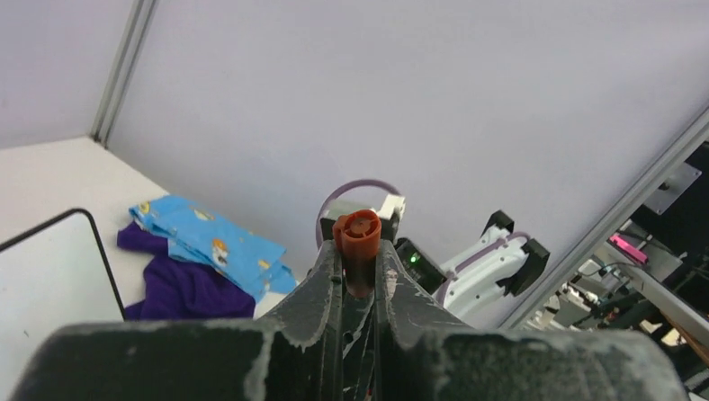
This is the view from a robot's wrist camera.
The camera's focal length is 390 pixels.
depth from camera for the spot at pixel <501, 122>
28.9 inches
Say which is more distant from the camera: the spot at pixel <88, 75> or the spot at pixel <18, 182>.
the spot at pixel <88, 75>
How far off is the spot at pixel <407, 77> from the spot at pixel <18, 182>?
27.6 inches
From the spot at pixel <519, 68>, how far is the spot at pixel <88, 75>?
33.4 inches
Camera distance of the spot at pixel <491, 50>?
27.5 inches
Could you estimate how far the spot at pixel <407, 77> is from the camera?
29.4 inches
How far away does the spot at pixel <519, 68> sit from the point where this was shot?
27.5 inches
